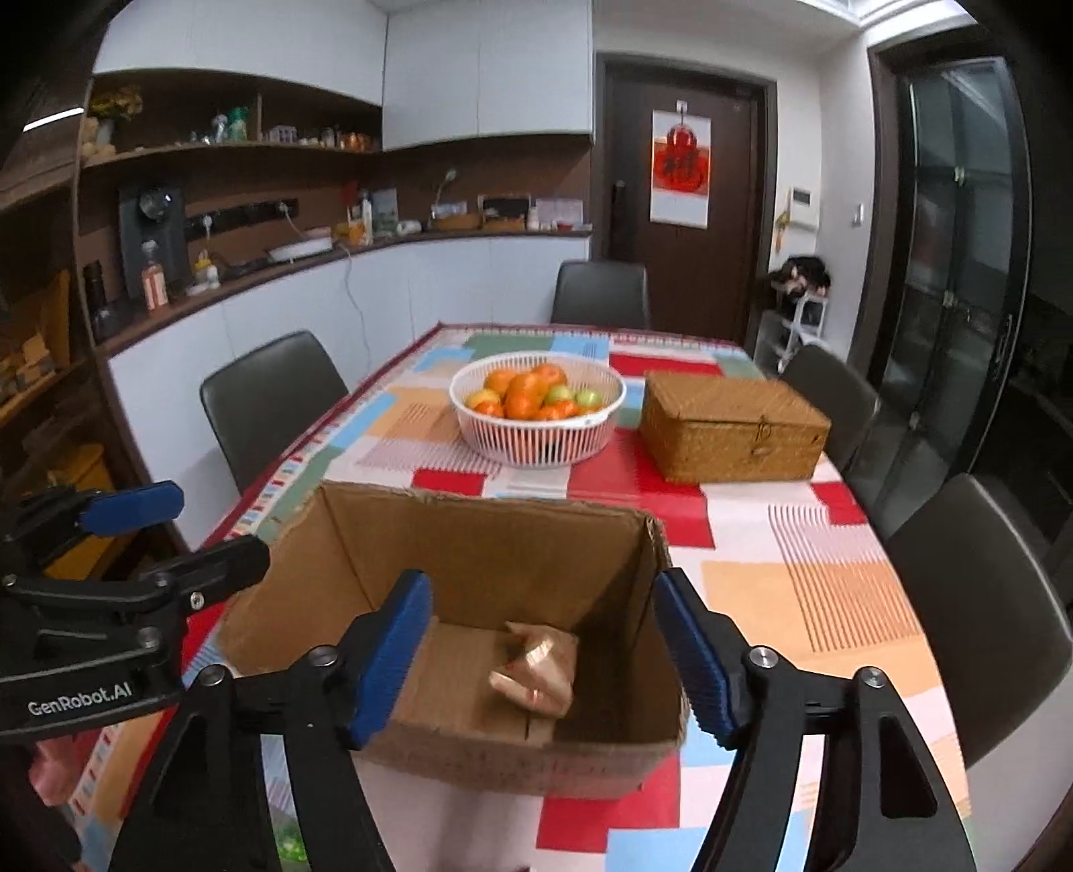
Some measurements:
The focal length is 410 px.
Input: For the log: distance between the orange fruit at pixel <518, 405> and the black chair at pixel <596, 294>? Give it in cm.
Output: 122.3 centimeters
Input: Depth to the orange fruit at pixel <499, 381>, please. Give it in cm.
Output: 65.1 centimeters
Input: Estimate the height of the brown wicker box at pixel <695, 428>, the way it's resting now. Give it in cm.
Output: 9.5 centimeters
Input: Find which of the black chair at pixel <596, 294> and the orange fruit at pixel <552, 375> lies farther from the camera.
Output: the black chair
